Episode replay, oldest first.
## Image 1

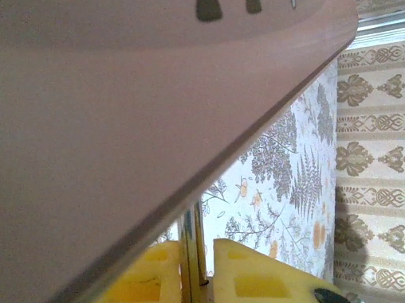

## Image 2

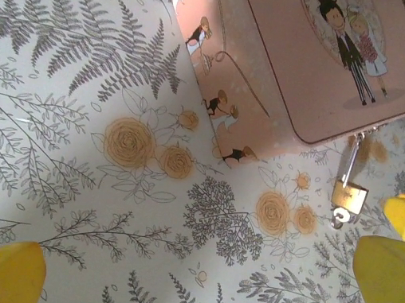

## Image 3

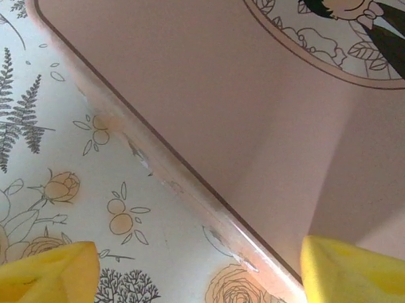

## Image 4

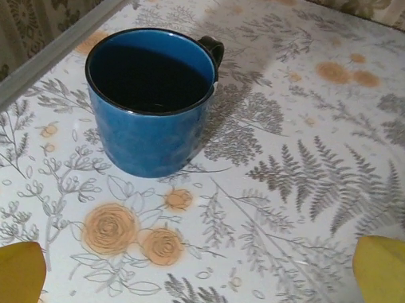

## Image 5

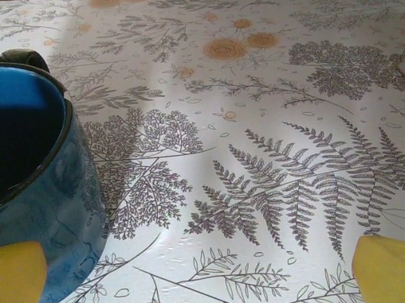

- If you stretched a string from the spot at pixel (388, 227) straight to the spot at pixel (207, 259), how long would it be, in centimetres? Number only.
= 10.3
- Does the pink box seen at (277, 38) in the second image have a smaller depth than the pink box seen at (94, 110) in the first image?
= Nope.
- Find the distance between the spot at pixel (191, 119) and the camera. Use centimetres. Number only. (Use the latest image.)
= 23.4
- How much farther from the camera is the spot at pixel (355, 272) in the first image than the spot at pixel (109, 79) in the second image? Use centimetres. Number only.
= 34.3
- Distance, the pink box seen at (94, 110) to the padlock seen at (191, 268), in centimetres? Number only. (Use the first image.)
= 5.1
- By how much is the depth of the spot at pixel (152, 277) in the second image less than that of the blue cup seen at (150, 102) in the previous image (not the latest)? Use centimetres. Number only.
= 6.0
